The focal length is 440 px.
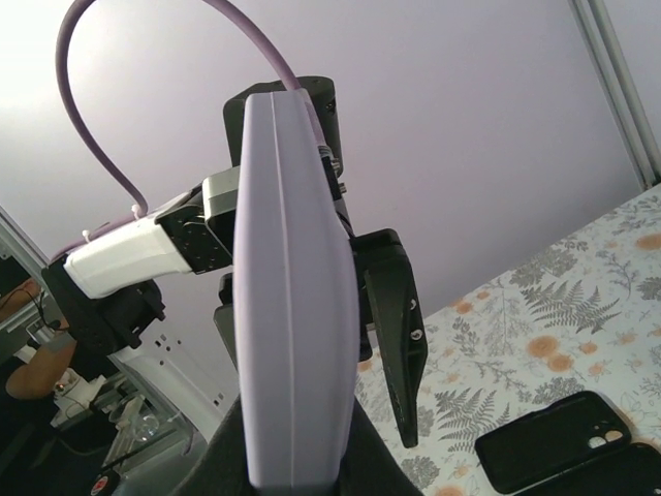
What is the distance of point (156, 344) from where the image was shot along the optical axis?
0.511 meters

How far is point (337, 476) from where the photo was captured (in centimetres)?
6.6

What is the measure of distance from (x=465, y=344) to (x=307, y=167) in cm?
70.8

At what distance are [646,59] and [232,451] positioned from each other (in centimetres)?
88.7

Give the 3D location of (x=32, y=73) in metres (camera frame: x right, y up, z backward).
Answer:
(-0.479, 0.281, -0.671)

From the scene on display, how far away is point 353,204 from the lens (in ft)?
2.667

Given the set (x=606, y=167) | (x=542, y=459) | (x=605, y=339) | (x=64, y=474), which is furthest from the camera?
(x=64, y=474)

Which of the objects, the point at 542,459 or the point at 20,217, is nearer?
the point at 542,459

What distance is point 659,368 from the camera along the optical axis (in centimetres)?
52.4

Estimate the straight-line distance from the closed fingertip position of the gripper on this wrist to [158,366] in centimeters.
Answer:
46.7

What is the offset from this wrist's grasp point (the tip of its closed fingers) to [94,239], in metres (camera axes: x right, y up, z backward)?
(-0.243, 0.044, -0.353)

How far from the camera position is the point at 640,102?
2.573ft

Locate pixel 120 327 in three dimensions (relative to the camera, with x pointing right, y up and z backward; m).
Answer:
(-0.235, -0.088, -0.476)

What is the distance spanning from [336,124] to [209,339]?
704 mm

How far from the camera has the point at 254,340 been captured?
5.8cm

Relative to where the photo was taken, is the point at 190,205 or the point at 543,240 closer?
the point at 190,205

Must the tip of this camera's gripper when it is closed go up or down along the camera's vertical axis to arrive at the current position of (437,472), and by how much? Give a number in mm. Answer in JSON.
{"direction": "down", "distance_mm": 243}

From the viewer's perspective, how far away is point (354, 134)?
77.2 cm

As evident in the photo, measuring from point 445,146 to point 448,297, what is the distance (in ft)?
0.963

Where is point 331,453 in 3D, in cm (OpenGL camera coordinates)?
(0.0, -2.9, -6.3)

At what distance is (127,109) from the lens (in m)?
0.706

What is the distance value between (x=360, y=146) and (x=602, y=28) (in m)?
0.419

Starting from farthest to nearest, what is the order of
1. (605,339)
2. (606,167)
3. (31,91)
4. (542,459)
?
(606,167) → (31,91) → (605,339) → (542,459)

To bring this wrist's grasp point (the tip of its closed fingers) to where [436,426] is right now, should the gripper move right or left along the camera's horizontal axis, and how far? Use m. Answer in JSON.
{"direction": "right", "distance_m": 0.150}

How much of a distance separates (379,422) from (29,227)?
0.698 meters

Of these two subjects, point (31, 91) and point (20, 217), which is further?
point (20, 217)

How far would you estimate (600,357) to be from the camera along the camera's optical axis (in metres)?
0.576
